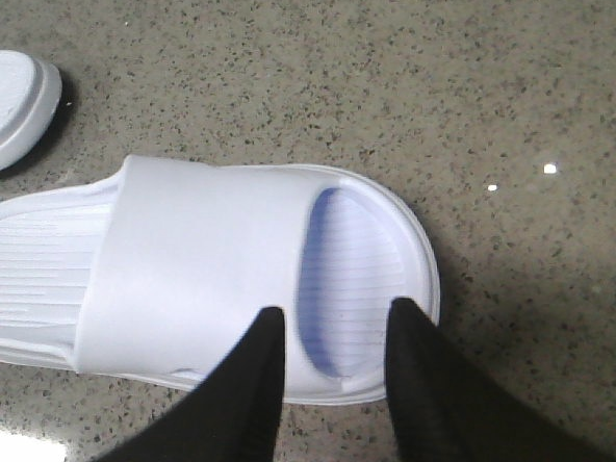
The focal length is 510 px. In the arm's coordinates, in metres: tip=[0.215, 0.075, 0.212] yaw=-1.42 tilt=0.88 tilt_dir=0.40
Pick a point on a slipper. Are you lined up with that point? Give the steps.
Slipper: pixel (137, 274)
Where the gripper would land if it went straight down: (411, 390)
Gap right in the picture ≈ -0.085 m
Gap up in the picture ≈ 0.038 m
Picture right, in the arm's axes = (cos(yaw), sin(yaw)) = (cos(-1.42), sin(-1.42)) = (0.150, -0.989)
Picture up, in the arm's axes = (-sin(yaw), cos(yaw)) = (0.989, 0.150)
Move = gap right · picture right + gap up · picture up = -0.085 · (0.150, -0.989) + 0.038 · (0.989, 0.150) = (0.025, 0.090) m
New position = tip + move = (0.215, 0.075) + (0.025, 0.090) = (0.240, 0.165) m
Distance to move = √(0.025² + 0.090²) = 0.093 m
Lined up (within 0.02 m)? 0.093 ≥ 0.02, so no
